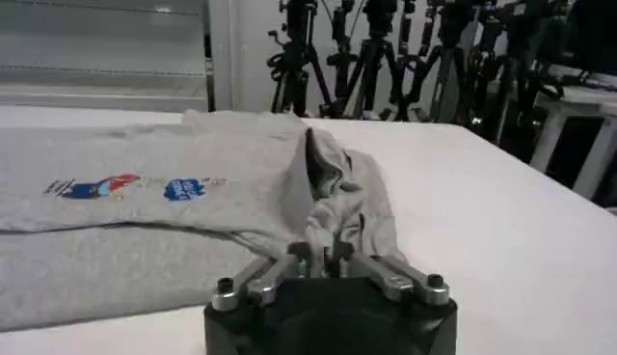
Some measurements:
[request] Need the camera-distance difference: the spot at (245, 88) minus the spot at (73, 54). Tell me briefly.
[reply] 29.8 centimeters, approximately.
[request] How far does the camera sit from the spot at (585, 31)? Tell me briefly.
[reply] 118.4 centimeters from the camera.
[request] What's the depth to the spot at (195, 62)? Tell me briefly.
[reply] Approximately 117.1 centimeters.
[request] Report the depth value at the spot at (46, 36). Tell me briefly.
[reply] Estimated at 109.7 centimeters.
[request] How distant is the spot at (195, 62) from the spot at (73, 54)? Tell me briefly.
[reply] ~40.0 centimeters
